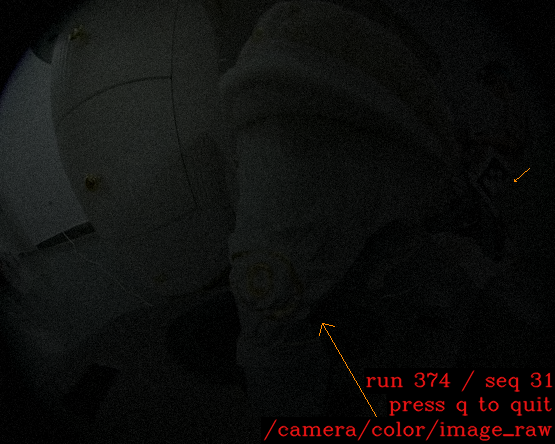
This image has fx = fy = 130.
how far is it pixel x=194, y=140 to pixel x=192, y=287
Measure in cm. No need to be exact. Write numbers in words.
thirty-five centimetres
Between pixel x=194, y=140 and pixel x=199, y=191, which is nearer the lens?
pixel x=194, y=140
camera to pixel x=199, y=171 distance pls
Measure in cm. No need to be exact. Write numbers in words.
twenty centimetres
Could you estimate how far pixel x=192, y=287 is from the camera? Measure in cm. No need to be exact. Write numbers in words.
thirty centimetres
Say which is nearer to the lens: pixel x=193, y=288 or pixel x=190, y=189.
pixel x=190, y=189
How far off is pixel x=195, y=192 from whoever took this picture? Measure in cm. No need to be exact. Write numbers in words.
twenty-two centimetres
